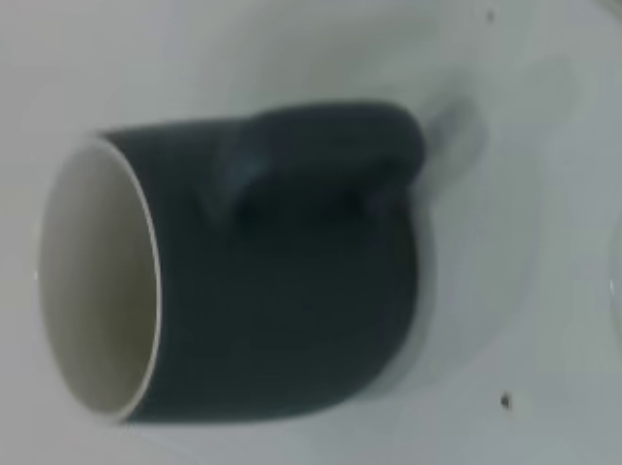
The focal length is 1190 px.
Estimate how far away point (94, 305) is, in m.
0.35
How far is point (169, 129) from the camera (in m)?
0.33
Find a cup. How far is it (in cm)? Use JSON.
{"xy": [227, 260], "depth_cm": 30.6}
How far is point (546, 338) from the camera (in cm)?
31.8
